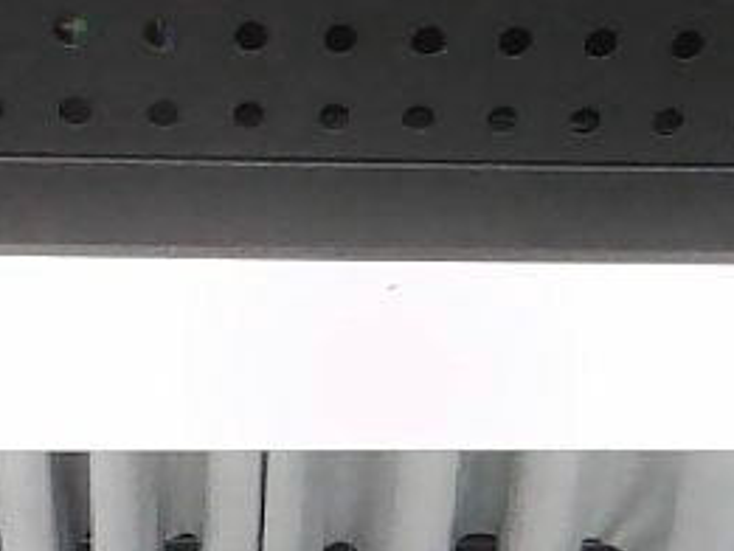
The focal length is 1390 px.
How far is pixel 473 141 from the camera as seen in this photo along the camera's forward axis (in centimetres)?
26.8

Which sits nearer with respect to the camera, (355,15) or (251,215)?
(355,15)

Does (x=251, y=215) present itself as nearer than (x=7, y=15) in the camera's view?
No

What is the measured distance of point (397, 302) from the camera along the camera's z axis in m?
0.268

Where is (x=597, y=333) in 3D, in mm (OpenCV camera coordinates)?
(45, 11, 269)

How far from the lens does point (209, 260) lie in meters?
0.272

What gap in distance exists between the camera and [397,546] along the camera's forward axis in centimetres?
127.5

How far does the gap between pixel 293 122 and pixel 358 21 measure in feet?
0.075

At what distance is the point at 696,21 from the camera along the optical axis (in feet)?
0.853

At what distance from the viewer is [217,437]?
0.269 m

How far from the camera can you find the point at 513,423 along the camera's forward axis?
0.272m

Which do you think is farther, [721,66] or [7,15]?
[721,66]

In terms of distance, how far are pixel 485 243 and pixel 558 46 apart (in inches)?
1.70

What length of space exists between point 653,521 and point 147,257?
1128 millimetres

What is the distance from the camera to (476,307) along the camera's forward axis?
26.9 centimetres

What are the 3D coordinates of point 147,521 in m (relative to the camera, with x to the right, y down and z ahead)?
(-0.198, 0.223, 1.241)

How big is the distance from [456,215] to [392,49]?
0.126 feet
